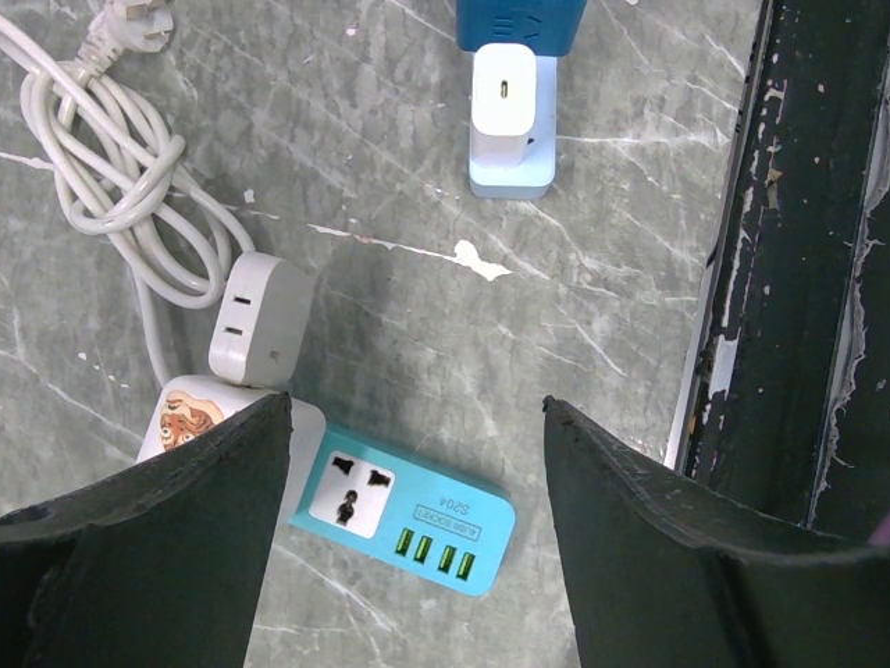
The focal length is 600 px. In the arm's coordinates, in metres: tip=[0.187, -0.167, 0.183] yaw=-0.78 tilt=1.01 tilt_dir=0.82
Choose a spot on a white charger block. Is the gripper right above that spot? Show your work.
White charger block: pixel (198, 402)
Where the gripper would land: (446, 410)
Offset right in the image ≈ -0.094 m
Offset up in the image ≈ 0.001 m
Image right, in the arm's axes = (cos(yaw), sin(yaw)) = (cos(-0.78), sin(-0.78)) = (0.711, -0.703)
Image up, in the arm's axes = (-sin(yaw), cos(yaw)) = (0.703, 0.711)
Move = offset right * image right + offset up * image up = -0.094 * (0.711, -0.703) + 0.001 * (0.703, 0.711) = (-0.066, 0.067) m
Goal = tip + move = (0.187, -0.167) + (-0.066, 0.067) = (0.121, -0.100) m
Length of the move = sqrt((-0.066)^2 + 0.067^2) = 0.094 m
Lined up (within 0.02 m)? 0.094 >= 0.02, so no
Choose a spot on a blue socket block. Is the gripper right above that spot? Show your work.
Blue socket block: pixel (387, 504)
Where the gripper would land: (446, 410)
Offset right in the image ≈ -0.026 m
Offset up in the image ≈ -0.046 m
Image right, in the arm's axes = (cos(yaw), sin(yaw)) = (cos(-0.78), sin(-0.78)) = (0.711, -0.703)
Image up, in the arm's axes = (-sin(yaw), cos(yaw)) = (0.703, 0.711)
Move = offset right * image right + offset up * image up = -0.026 * (0.711, -0.703) + (-0.046) * (0.703, 0.711) = (-0.051, -0.014) m
Goal = tip + move = (0.187, -0.167) + (-0.051, -0.014) = (0.136, -0.181) m
Length of the move = sqrt((-0.051)^2 + (-0.014)^2) = 0.053 m
Lined up (within 0.02 m)? 0.053 >= 0.02, so no
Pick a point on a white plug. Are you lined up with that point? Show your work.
White plug: pixel (505, 61)
Where the gripper would land: (446, 410)
Offset right in the image ≈ 0.027 m
Offset up in the image ≈ 0.153 m
Image right, in the arm's axes = (cos(yaw), sin(yaw)) = (cos(-0.78), sin(-0.78)) = (0.711, -0.703)
Image up, in the arm's axes = (-sin(yaw), cos(yaw)) = (0.703, 0.711)
Move = offset right * image right + offset up * image up = 0.027 * (0.711, -0.703) + 0.153 * (0.703, 0.711) = (0.127, 0.090) m
Goal = tip + move = (0.187, -0.167) + (0.127, 0.090) = (0.314, -0.077) m
Length of the move = sqrt(0.127^2 + 0.090^2) = 0.156 m
Lined up (within 0.02 m)? 0.156 >= 0.02, so no
